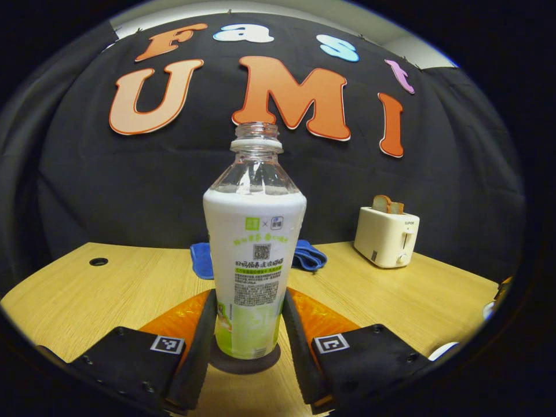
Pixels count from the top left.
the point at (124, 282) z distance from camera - 244 mm
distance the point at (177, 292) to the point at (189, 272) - 89 mm
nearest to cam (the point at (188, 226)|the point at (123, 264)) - The point at (123, 264)
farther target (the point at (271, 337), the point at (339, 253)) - The point at (339, 253)
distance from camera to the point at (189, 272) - 354 mm
